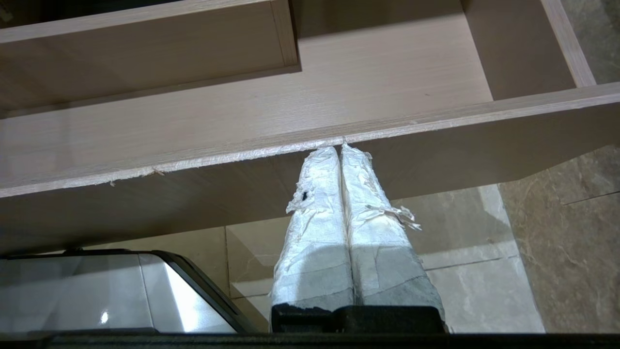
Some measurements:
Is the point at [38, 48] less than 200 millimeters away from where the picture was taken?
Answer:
No.
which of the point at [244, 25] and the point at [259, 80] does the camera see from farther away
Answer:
The point at [259, 80].
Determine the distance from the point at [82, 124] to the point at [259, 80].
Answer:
264 millimeters.
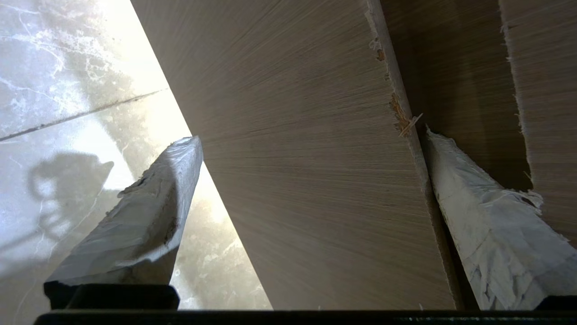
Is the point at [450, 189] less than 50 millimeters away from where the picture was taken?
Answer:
No.
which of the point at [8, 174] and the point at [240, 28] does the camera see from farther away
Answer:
The point at [8, 174].
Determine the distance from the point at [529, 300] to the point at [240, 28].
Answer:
151 millimeters.
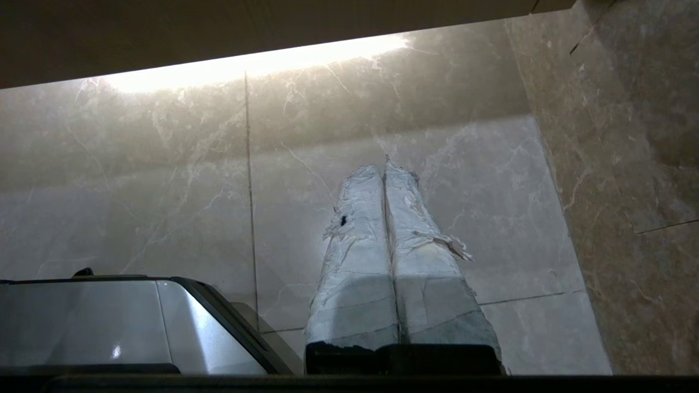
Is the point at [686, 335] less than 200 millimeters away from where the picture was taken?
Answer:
No.
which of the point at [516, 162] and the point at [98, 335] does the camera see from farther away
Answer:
The point at [516, 162].
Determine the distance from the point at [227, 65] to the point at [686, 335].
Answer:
903 millimeters.
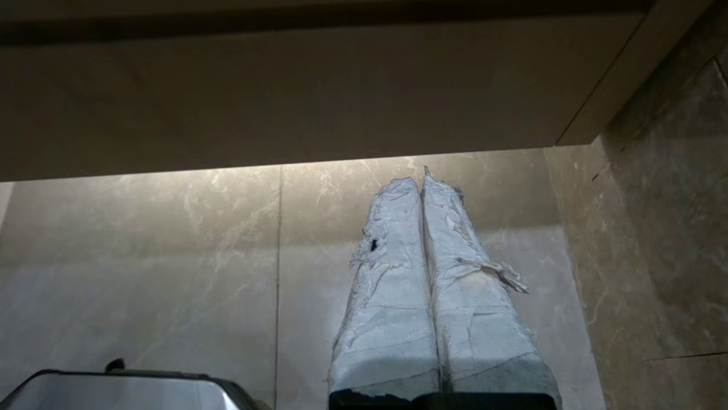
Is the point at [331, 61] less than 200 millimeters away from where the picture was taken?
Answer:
No.
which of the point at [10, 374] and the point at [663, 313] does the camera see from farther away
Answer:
The point at [10, 374].
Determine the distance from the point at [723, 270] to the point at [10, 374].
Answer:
1120 millimeters.
